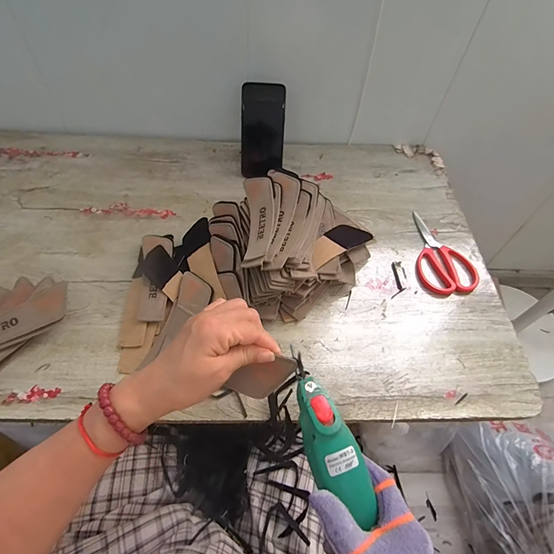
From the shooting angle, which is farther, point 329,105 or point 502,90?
point 502,90

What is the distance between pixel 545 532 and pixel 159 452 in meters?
0.753

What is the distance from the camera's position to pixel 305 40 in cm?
66.5

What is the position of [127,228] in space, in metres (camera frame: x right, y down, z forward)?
(-0.270, -0.087, 0.627)

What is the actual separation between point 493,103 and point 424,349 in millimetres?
832

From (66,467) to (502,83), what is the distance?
1.213m

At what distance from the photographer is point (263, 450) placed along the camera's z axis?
45.5 cm

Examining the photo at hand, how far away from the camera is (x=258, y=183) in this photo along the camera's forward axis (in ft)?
1.863

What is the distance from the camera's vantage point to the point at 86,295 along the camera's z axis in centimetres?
54.2

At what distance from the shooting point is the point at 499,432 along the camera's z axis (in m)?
0.807

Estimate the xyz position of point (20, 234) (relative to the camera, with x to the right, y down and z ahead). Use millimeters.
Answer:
(-451, -75, 609)

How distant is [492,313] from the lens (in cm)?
57.1

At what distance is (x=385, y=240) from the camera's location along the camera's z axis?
0.653 m

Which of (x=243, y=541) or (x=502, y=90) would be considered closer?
(x=243, y=541)

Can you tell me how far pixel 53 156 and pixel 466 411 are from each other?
0.893 m

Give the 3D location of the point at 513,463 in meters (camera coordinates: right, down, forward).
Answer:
(0.511, 0.405, 0.753)

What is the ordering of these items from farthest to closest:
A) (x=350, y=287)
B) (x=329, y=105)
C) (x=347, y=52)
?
1. (x=329, y=105)
2. (x=347, y=52)
3. (x=350, y=287)

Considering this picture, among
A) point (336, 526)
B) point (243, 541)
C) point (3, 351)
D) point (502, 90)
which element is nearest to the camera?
point (336, 526)

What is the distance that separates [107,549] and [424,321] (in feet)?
1.670

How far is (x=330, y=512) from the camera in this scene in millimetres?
254

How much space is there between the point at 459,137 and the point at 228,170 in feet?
2.524

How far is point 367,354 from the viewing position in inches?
20.20

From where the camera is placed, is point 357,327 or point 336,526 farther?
point 357,327
